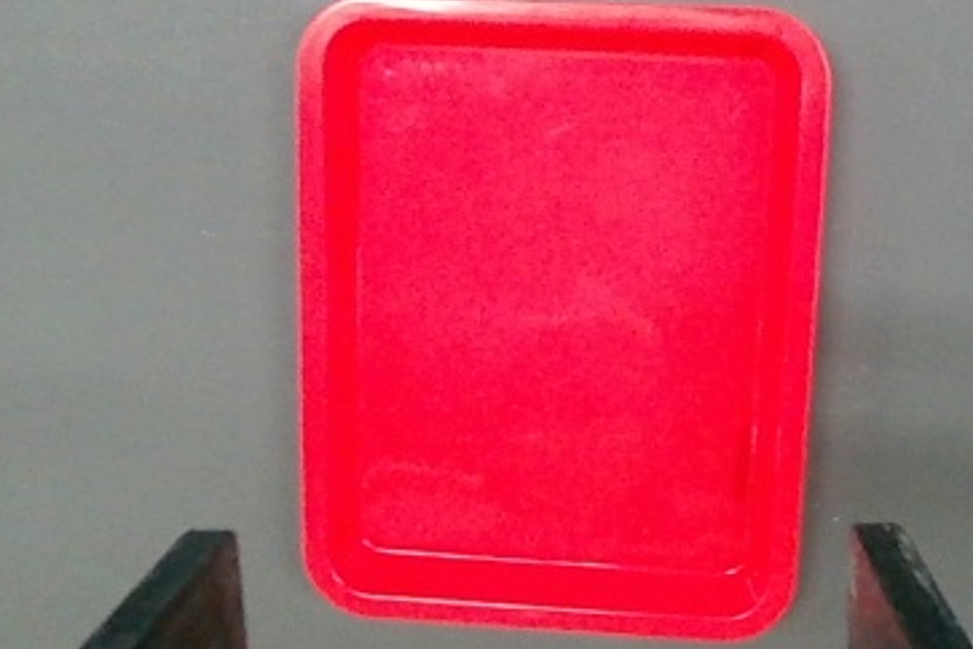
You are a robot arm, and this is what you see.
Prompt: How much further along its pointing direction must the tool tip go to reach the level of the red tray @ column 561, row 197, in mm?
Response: 390

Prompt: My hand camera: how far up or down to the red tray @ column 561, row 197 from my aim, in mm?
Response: 31 up

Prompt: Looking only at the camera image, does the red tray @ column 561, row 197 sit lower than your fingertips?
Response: no

